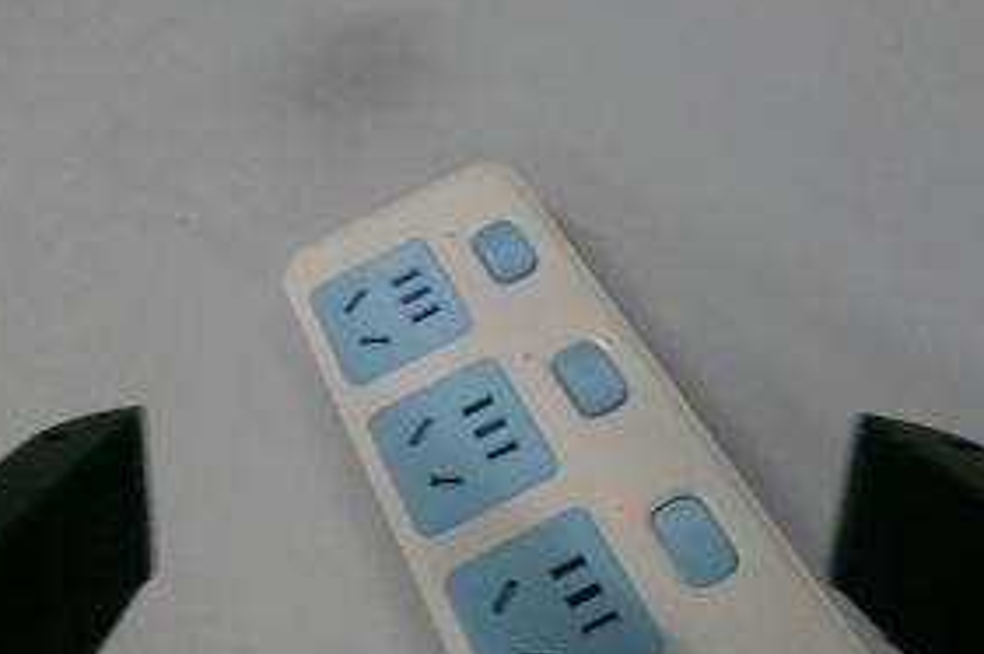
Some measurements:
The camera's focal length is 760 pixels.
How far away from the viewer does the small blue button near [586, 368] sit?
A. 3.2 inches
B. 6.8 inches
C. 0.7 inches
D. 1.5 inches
B
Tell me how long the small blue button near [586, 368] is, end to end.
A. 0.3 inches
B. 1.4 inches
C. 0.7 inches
C
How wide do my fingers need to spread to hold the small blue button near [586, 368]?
0.5 inches
